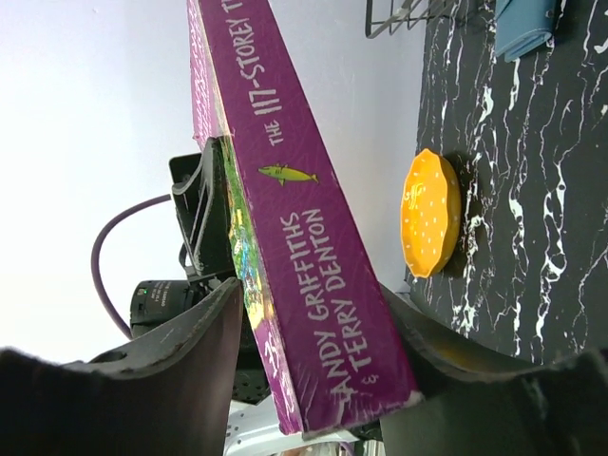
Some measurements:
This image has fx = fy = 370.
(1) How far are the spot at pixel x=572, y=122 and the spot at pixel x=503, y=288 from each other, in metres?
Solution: Around 0.174 metres.
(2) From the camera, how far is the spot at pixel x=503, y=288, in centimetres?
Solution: Around 38.9 centimetres.
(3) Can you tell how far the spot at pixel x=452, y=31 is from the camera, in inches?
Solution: Around 21.0 inches.
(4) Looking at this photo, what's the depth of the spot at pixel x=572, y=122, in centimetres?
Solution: Around 29.9 centimetres.
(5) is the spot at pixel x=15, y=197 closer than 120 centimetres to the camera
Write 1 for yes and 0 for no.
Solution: 1
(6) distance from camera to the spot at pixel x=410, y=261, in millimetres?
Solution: Around 616 millimetres.
